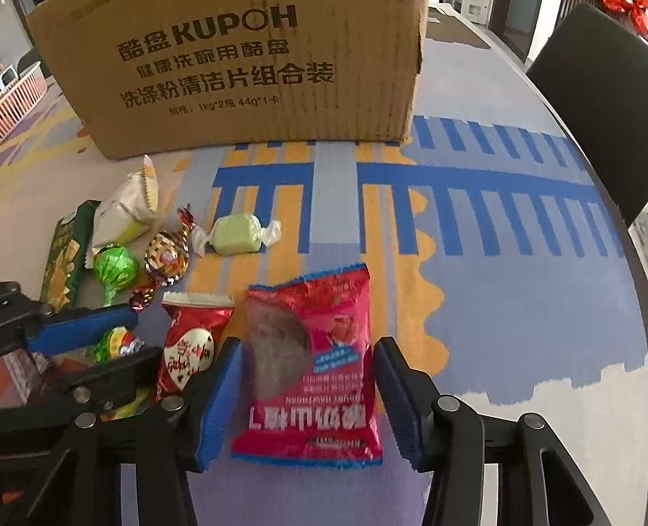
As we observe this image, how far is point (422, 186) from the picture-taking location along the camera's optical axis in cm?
17.0

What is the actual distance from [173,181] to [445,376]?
19.5 centimetres

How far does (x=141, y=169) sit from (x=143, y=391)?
0.162m

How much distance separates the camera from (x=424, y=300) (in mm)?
137

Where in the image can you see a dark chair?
[614,101]

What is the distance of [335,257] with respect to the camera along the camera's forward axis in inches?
5.93

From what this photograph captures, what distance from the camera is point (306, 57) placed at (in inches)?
5.21

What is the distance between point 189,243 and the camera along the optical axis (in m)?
0.158

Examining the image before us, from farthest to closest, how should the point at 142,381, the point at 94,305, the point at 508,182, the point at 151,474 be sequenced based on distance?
the point at 508,182 → the point at 94,305 → the point at 142,381 → the point at 151,474

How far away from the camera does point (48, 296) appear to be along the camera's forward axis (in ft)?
0.428

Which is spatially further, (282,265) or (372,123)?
(372,123)

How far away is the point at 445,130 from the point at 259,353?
18.9 centimetres

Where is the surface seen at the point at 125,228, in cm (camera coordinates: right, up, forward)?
(-11.0, 1.9, 14.6)

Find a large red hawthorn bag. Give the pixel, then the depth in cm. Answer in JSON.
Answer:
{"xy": [311, 357], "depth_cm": 11.2}

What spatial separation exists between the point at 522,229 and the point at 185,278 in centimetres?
19.0

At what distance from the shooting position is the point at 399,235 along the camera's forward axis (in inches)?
6.10

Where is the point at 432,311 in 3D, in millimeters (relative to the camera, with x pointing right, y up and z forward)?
(50, -22, 135)

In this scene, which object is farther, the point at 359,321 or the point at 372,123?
the point at 372,123

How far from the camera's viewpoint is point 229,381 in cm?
9.6
